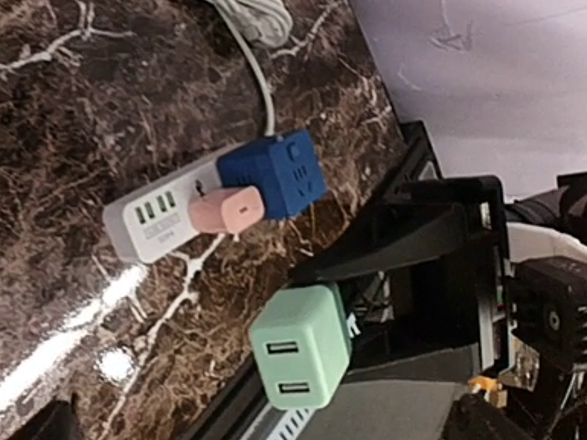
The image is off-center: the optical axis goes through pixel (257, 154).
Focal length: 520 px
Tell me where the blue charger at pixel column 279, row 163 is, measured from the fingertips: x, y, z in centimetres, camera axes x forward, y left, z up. (31.5, -1.4, 4.7)
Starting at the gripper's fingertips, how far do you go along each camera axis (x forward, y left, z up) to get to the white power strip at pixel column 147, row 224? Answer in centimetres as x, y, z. (29.3, 8.6, 0.1)
